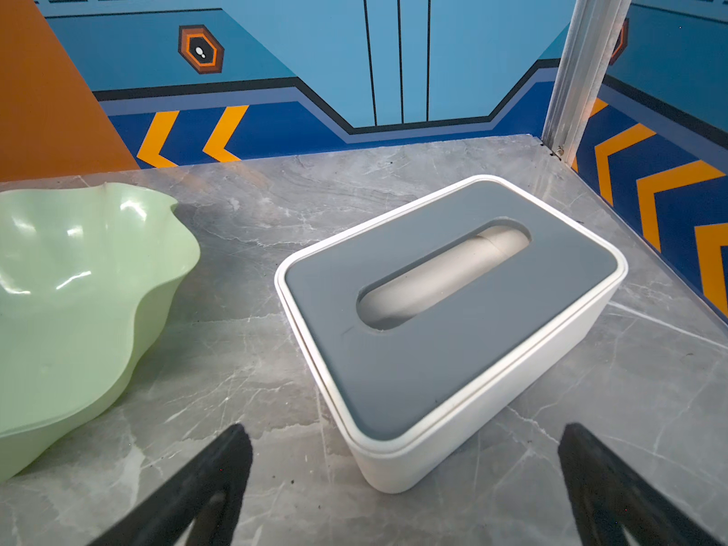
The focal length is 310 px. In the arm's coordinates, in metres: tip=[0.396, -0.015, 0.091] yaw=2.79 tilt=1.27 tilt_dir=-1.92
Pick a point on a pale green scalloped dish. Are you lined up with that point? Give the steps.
Pale green scalloped dish: pixel (63, 303)
Spot straight below the gripper: (408, 472)
Offset right in the picture ≈ -0.262 m
Offset up in the picture ≈ 0.118 m
Picture right, in the arm's axes = (cos(yaw), sin(yaw)) = (cos(2.79), sin(2.79)) = (-0.939, 0.344)
Picture up, in the arm's axes = (-sin(yaw), cos(yaw)) = (-0.344, -0.939)
Move = offset right · picture right + offset up · picture up = -0.262 · (-0.939, 0.344) + 0.118 · (-0.344, -0.939) = (0.205, -0.201) m
New position = tip + move = (0.396, -0.015) + (0.205, -0.201) = (0.601, -0.216) m
Length of the move = √(0.205² + (-0.201)²) = 0.287 m
Lined up (within 0.02 m)? 0.287 ≥ 0.02, so no
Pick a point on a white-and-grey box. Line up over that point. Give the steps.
White-and-grey box: pixel (446, 307)
Spot straight below the gripper: (408, 472)
Offset right in the picture ≈ 0.020 m
Offset up in the picture ≈ 0.066 m
Picture right, in the arm's axes = (cos(yaw), sin(yaw)) = (cos(2.79), sin(2.79)) = (-0.939, 0.344)
Picture up, in the arm's axes = (-sin(yaw), cos(yaw)) = (-0.344, -0.939)
Move = offset right · picture right + offset up · picture up = 0.020 · (-0.939, 0.344) + 0.066 · (-0.344, -0.939) = (-0.041, -0.055) m
New position = tip + move = (0.396, -0.015) + (-0.041, -0.055) = (0.355, -0.070) m
Length of the move = √((-0.041)² + (-0.055)²) = 0.069 m
Lined up already (within 0.02 m)? 0.069 ≥ 0.02, so no
